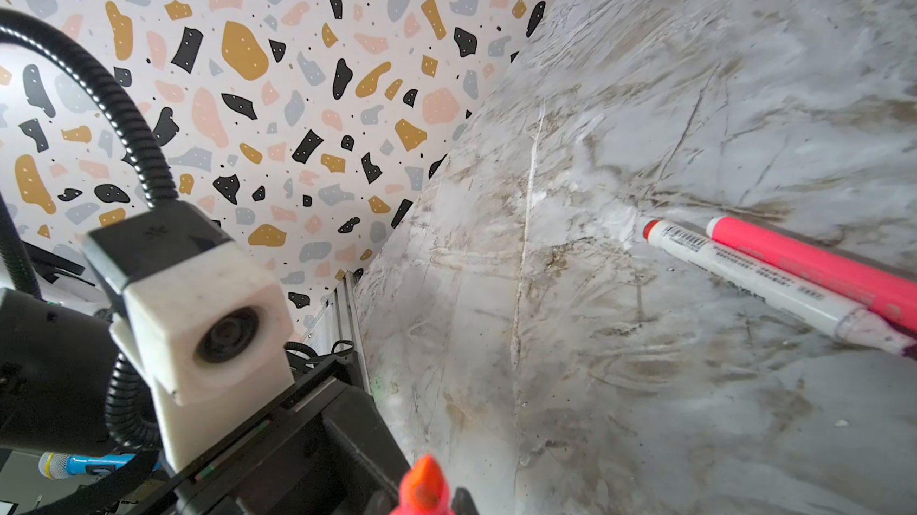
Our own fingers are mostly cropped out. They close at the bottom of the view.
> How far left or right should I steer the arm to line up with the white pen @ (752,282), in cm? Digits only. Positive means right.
16.4
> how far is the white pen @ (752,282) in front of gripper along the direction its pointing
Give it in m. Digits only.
0.099
